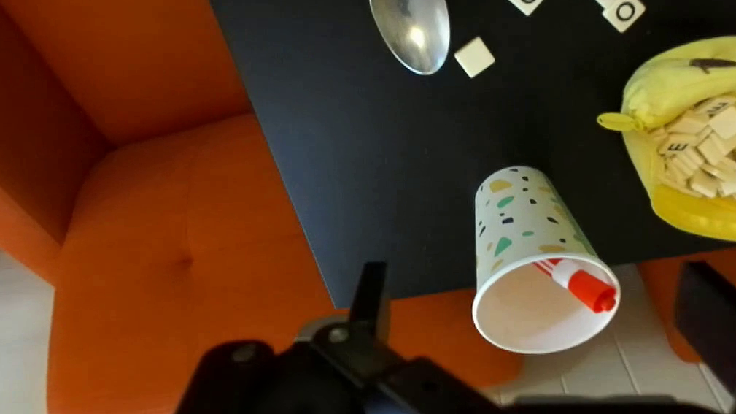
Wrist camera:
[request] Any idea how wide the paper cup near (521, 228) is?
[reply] 79 mm
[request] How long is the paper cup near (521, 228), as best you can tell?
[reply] 118 mm
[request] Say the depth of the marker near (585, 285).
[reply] 309 mm
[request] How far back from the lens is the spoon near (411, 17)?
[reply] 304 mm
